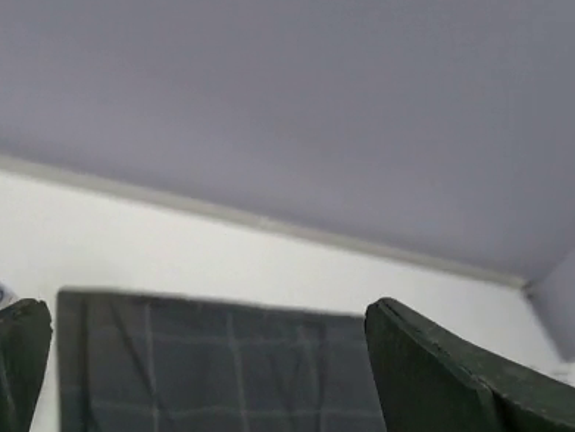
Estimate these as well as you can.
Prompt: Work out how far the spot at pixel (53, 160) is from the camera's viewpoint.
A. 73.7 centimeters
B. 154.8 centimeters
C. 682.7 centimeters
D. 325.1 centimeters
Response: A. 73.7 centimeters

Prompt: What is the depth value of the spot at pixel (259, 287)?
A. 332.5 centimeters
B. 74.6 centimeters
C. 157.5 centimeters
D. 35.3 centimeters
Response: B. 74.6 centimeters

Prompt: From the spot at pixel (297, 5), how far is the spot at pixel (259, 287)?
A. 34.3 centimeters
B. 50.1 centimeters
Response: A. 34.3 centimeters

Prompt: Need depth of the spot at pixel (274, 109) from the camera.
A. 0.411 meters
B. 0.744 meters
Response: B. 0.744 meters

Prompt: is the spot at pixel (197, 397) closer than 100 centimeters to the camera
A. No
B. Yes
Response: B. Yes

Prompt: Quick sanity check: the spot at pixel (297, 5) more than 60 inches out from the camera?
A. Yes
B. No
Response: B. No

